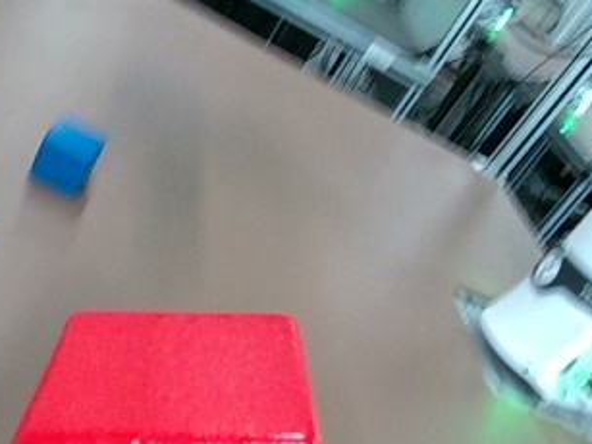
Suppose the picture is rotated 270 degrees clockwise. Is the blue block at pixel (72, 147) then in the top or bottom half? bottom
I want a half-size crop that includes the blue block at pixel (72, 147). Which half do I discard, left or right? right
